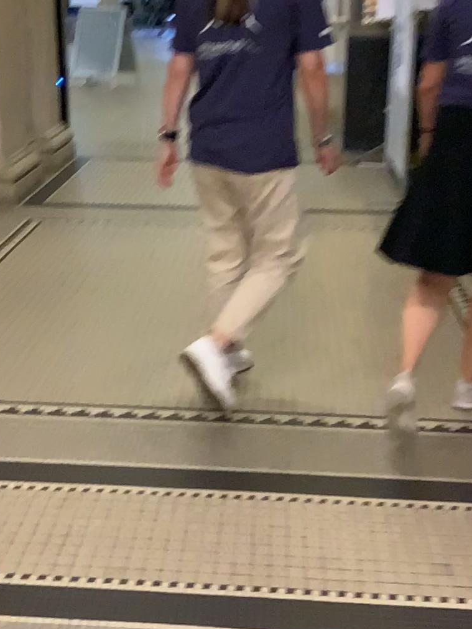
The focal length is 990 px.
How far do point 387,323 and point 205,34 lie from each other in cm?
151

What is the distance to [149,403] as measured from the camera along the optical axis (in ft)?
10.9

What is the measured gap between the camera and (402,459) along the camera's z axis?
298cm

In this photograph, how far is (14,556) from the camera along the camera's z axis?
2.47 meters

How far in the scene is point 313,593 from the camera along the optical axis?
2338 mm

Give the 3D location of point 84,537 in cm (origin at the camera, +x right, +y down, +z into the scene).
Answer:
(-39, 57, 256)

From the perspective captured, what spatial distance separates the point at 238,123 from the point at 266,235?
0.41 m

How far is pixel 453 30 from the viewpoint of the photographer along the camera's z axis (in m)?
2.90

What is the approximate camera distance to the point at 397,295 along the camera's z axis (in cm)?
437

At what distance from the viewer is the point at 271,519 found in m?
2.67

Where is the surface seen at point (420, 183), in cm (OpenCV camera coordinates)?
(56, -40, 300)

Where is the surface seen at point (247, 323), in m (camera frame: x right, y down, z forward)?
(0.05, 0.04, 4.00)

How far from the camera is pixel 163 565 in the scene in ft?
8.02

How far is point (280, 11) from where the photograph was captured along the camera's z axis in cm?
293
